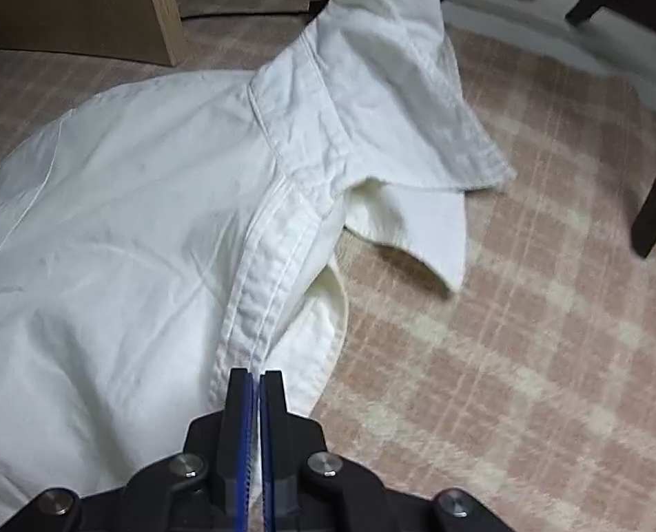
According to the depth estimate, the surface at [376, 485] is 7.4 centimeters from the camera.
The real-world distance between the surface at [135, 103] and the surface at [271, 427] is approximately 19.9 centimeters.
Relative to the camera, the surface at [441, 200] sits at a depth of 19.2 centimeters.
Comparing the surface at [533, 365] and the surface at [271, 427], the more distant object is the surface at [533, 365].
